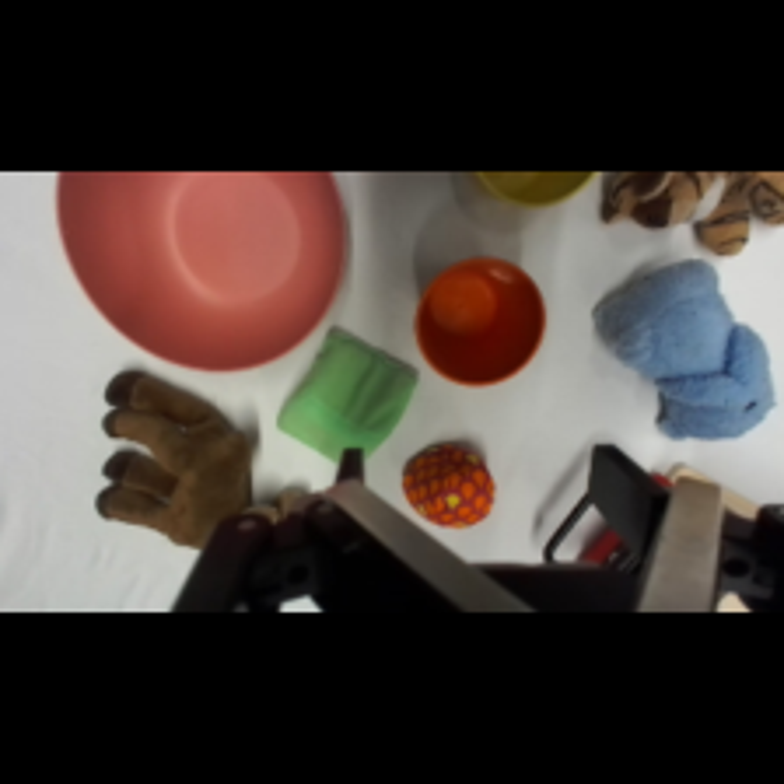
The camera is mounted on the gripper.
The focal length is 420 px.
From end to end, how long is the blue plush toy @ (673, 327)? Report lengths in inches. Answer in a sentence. I'd put the blue plush toy @ (673, 327) at 5.5 in.
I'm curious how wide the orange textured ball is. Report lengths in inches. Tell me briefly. About 2.9 in.
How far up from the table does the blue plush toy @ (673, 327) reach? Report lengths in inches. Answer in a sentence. Its top is 2.6 in up.
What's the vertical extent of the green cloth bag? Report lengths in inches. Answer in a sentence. Its top is 2.0 in up.
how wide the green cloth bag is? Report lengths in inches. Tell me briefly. roughly 2.9 in
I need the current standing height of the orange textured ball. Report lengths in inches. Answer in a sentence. I'd say 2.2 in.
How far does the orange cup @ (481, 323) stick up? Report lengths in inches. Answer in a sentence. It's 3.0 in tall.
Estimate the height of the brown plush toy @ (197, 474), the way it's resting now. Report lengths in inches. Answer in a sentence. It's 2.2 in tall.
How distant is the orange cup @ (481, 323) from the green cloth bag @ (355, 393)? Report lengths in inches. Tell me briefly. Estimated: 4.5 in.
